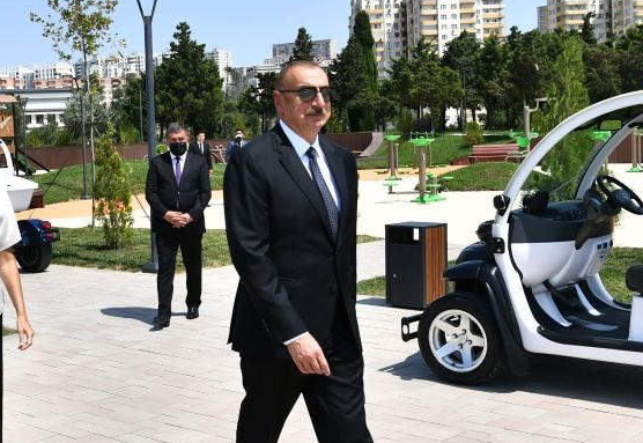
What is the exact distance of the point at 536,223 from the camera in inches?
291

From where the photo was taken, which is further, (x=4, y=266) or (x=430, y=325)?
(x=430, y=325)

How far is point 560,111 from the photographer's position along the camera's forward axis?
1630 centimetres

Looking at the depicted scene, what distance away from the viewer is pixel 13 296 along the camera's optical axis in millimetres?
4978

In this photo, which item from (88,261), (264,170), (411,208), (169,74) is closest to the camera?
(264,170)

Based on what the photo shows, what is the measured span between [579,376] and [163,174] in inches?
171

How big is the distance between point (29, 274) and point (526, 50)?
51460 mm

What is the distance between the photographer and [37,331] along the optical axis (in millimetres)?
10005

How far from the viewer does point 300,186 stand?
3.90 metres

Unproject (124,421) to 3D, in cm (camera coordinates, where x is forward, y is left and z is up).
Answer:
(673, 119, -121)

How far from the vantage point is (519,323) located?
281 inches

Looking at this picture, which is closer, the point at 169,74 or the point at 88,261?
the point at 88,261

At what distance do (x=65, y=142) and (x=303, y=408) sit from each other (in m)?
56.7

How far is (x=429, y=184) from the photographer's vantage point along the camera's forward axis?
2974cm

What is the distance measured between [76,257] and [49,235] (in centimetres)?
145

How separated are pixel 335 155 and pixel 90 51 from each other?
93.0ft

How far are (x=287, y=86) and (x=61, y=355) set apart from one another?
18.1 ft

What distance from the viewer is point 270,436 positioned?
421cm

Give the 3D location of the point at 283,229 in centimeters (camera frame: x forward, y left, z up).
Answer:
(390, 13, -3)

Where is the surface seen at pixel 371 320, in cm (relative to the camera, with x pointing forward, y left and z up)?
(1008, -45, -89)

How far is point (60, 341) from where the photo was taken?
9.51 metres

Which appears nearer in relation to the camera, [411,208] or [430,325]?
[430,325]

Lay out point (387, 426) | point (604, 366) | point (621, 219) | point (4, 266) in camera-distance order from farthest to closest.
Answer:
point (621, 219) > point (604, 366) > point (387, 426) > point (4, 266)
